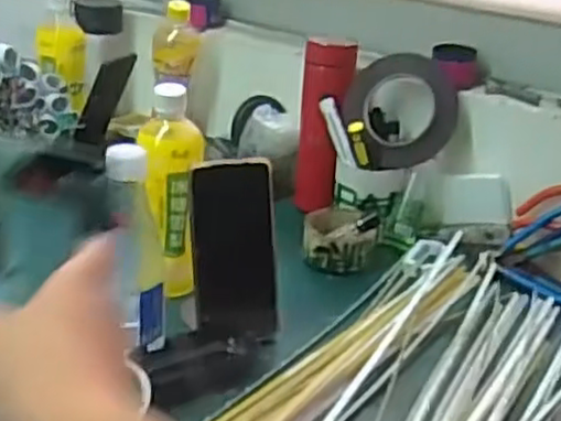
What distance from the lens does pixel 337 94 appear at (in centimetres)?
89.3

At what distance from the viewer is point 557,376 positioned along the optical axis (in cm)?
67.1

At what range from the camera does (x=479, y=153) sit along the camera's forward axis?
871 millimetres

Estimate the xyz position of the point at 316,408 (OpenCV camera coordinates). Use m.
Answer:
(0.029, 0.155, 0.620)

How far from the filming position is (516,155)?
848 millimetres

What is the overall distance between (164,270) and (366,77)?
32.1 centimetres

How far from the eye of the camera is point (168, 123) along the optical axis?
732mm

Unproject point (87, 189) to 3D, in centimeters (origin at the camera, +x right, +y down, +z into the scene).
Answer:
(-10.2, -1.1, 42.0)

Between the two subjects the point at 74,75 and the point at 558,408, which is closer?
the point at 558,408

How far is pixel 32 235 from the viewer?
39.4 cm

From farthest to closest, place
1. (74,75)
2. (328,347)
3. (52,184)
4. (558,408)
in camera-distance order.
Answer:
1. (74,75)
2. (328,347)
3. (558,408)
4. (52,184)

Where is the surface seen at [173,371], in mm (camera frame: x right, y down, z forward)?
(-89, 135, 662)

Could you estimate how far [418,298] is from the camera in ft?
2.490

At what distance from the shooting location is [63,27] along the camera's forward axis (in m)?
1.049

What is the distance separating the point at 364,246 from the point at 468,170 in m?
0.154

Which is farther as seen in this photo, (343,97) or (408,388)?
(343,97)

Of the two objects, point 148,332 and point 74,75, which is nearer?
point 148,332

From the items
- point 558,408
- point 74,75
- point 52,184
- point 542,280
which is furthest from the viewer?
point 74,75

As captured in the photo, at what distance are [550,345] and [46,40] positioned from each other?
2.396 ft

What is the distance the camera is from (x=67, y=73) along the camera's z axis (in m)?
1.043

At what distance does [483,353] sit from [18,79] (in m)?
0.638

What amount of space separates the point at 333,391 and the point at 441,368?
10.3 centimetres

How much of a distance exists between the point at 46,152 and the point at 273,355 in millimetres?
374
